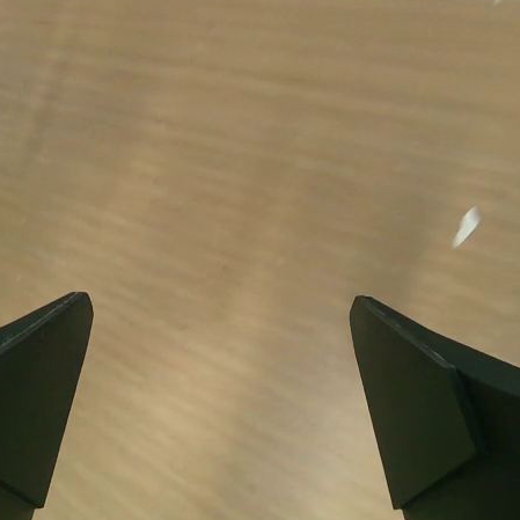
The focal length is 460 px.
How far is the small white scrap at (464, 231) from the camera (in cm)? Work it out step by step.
Physical size ~ 3.2 cm
Edges: (458, 245), (476, 208)
Size in the image = sqrt((476 - 458)**2 + (245 - 208)**2) = 41 px
Depth = focal length * physical size / size in the image = 460 * 3.2 / 41 = 35.9 cm
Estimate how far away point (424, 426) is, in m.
0.095
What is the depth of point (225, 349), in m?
0.416
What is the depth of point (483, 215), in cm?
34.2
